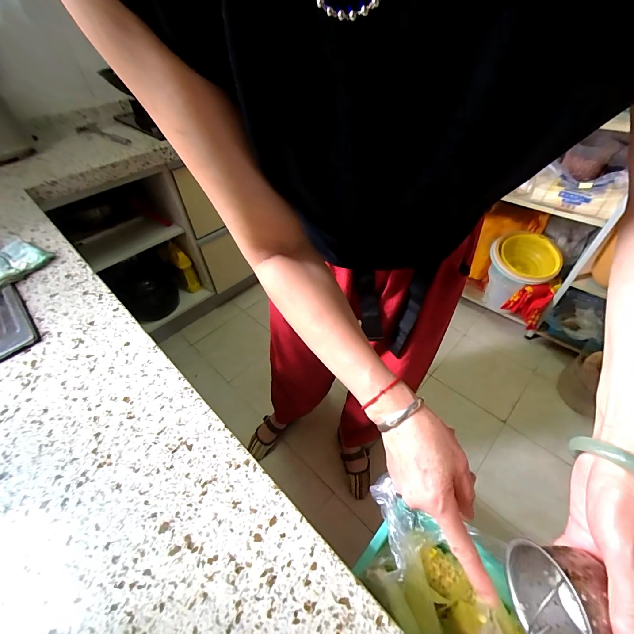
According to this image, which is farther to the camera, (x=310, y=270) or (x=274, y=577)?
(x=310, y=270)

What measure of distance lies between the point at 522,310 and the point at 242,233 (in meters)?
1.31

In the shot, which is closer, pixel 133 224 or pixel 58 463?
pixel 58 463

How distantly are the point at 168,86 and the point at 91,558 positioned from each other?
1.238ft

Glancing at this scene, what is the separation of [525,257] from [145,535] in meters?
1.50

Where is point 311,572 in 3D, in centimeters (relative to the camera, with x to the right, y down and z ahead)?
(-0.4, 20.9, 25.1)

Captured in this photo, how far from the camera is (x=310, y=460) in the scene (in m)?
1.06

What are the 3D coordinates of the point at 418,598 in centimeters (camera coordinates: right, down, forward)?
(9.2, 25.8, 28.0)

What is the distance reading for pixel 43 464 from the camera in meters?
0.32

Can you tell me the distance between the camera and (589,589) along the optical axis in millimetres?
206

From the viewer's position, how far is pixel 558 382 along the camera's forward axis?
120.6cm

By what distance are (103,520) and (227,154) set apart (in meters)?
0.34

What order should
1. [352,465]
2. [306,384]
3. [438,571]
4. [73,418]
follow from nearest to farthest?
[438,571] → [73,418] → [306,384] → [352,465]

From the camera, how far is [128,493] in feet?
0.97

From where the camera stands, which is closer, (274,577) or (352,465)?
(274,577)

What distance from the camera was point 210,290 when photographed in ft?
4.80

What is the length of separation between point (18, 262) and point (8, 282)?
0.226 feet

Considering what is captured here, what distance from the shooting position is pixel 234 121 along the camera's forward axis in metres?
0.22

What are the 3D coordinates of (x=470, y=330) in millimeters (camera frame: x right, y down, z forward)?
(704, 64, 1403)

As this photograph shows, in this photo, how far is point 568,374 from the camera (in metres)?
1.18

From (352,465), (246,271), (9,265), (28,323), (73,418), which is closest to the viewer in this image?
(73,418)

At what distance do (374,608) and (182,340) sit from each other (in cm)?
132.9

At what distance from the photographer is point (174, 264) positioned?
56.81 inches
